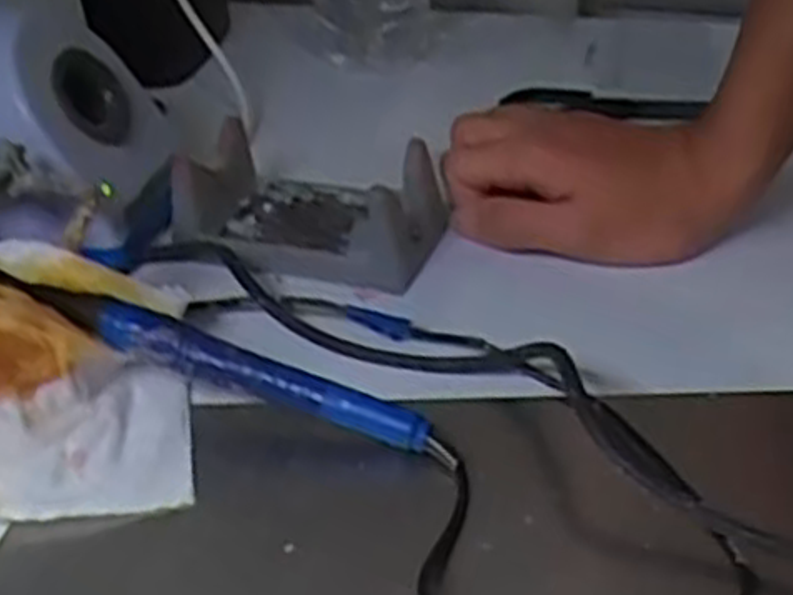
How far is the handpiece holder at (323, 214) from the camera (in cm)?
47.9
